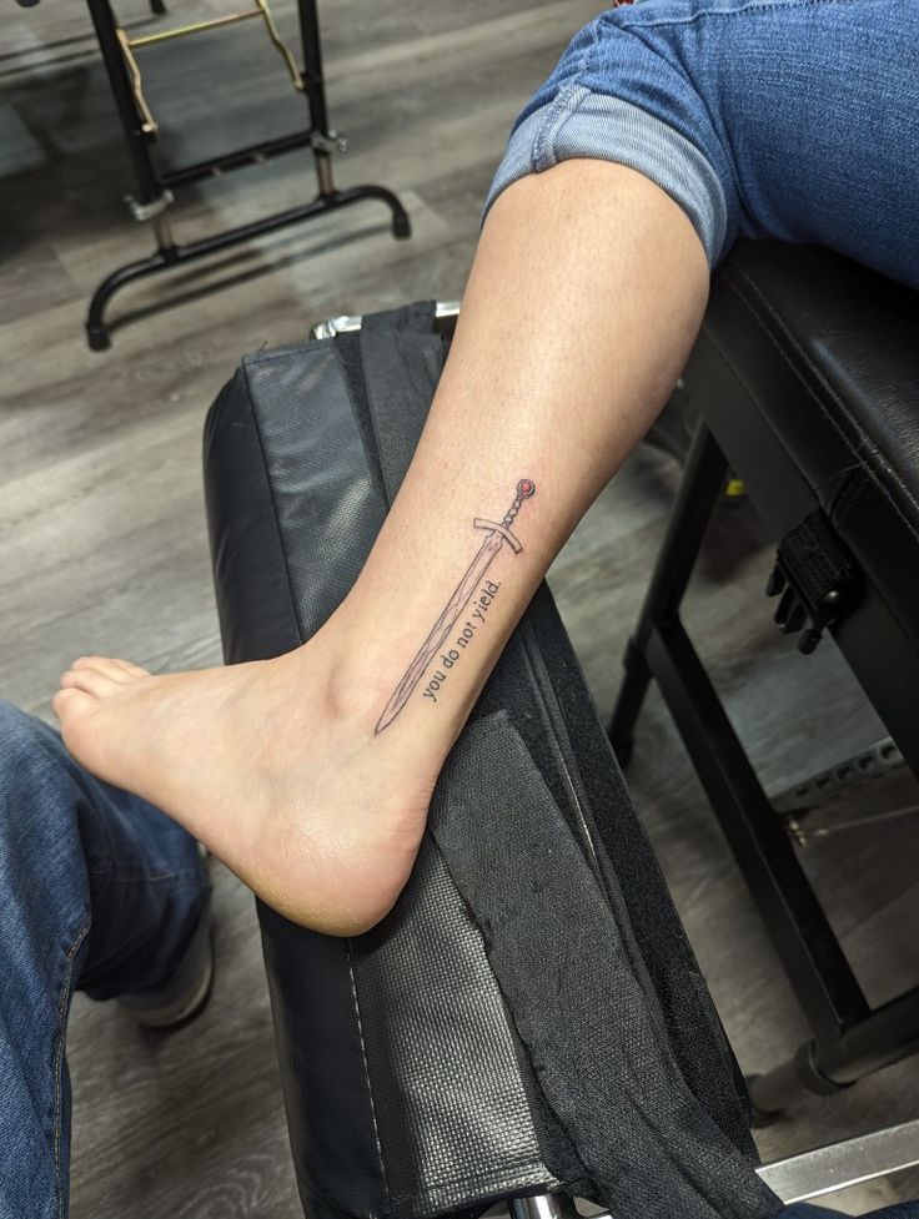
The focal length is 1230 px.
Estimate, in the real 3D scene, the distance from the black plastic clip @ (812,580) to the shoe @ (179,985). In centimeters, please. roughly 65.0 centimeters
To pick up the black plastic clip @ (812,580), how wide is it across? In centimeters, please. roughly 5.1 centimeters
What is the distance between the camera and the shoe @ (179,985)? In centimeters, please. roughly 104.6 centimeters
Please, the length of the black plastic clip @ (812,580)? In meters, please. roughly 0.086 meters
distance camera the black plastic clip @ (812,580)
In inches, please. roughly 28.0 inches
